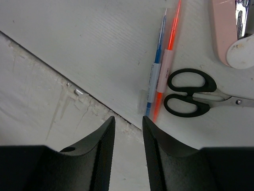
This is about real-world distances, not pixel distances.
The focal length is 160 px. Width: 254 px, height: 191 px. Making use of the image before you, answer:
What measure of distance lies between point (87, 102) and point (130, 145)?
3.46 inches

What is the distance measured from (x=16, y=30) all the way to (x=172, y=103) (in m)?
0.227

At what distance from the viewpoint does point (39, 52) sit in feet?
0.696

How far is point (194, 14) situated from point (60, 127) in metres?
0.242

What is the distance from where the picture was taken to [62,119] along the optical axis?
9.66 inches

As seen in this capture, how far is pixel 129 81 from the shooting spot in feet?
0.636

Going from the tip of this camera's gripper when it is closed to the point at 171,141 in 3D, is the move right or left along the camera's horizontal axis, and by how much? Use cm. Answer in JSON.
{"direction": "right", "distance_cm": 2.5}

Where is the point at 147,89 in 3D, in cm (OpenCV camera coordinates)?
(2.2, -1.1, 19.2)

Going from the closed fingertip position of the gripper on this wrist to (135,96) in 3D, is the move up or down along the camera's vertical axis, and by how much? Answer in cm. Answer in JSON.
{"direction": "up", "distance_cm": 2.0}

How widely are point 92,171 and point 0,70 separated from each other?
0.860 feet

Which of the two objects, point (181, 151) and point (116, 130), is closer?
point (181, 151)

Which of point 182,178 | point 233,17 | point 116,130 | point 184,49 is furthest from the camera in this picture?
point 116,130

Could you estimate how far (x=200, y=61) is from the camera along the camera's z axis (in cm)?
16.3

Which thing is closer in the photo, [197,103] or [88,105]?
[197,103]

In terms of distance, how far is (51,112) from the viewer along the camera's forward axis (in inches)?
9.66

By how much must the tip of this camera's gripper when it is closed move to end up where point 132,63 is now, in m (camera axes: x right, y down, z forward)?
(0.004, -0.058, 0.034)

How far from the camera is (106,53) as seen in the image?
0.612 ft

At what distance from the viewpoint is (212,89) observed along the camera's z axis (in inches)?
6.57

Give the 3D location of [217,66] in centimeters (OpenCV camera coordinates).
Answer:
(9.0, -3.3, 16.0)

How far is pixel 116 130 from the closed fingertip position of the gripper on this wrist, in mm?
82

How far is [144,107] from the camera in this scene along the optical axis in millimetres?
203

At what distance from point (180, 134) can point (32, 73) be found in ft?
0.736

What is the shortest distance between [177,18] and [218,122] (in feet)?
0.414

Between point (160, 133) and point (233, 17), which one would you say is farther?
point (233, 17)

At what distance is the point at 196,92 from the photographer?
6.92 inches

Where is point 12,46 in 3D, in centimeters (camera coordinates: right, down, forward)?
(-16.3, -7.1, 21.4)

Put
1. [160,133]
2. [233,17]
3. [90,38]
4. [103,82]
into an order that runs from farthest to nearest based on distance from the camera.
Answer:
[103,82] > [90,38] > [233,17] > [160,133]
